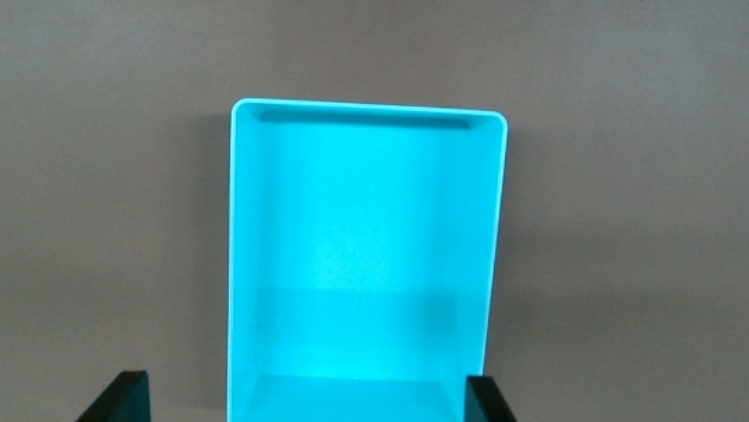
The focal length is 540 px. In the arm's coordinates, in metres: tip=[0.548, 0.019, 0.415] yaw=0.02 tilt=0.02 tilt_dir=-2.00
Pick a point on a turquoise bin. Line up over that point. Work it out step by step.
Turquoise bin: at (364, 206)
Where the gripper would land: (336, 199)
Error right in the picture ≈ 0.028 m
Error up in the picture ≈ -0.007 m
Picture right, in the arm's axes = (cos(yaw), sin(yaw)) = (cos(0.02), sin(0.02)) = (1.000, 0.020)
Picture up, in the arm's axes = (-sin(yaw), cos(yaw)) = (-0.020, 1.000)
Move = error right * picture right + error up * picture up = 0.028 * (1.000, 0.020) + (-0.007) * (-0.020, 1.000) = (0.028, -0.006) m
Target = tip + move = (0.548, 0.019) + (0.028, -0.006) = (0.576, 0.013) m
Distance to move = sqrt(0.028^2 + (-0.006)^2) = 0.029 m
Lined up already (within 0.02 m)? 0.029 >= 0.02, so no
